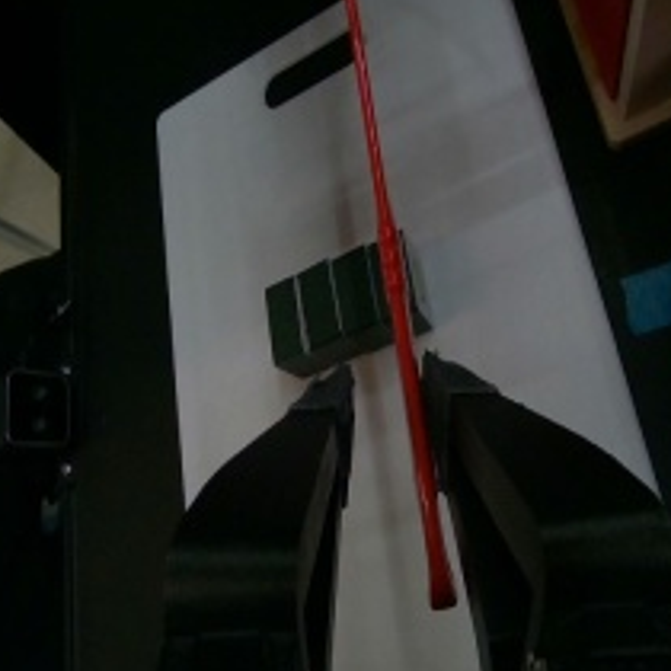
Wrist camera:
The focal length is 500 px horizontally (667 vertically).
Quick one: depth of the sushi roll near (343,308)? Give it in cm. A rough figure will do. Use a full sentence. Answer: In this image, the depth of the sushi roll near (343,308) is roughly 30cm.
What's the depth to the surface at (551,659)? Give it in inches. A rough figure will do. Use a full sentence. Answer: In camera coordinates, the surface at (551,659) has a depth of 3in.
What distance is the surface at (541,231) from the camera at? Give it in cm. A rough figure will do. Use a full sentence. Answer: The surface at (541,231) appears at a camera distance of 29cm.
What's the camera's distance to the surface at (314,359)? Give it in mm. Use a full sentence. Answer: The distance between the lens and the surface at (314,359) is 312mm.
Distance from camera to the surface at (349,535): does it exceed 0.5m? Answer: no
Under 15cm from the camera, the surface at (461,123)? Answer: no
